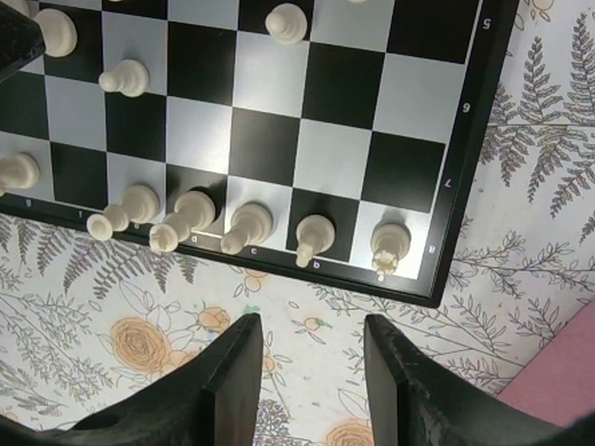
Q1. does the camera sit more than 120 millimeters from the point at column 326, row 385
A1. yes

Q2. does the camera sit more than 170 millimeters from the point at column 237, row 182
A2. yes

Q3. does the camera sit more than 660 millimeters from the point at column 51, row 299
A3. no

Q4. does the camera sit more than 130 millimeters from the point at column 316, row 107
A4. yes

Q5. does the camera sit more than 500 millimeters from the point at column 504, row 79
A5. no

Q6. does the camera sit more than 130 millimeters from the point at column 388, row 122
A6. yes

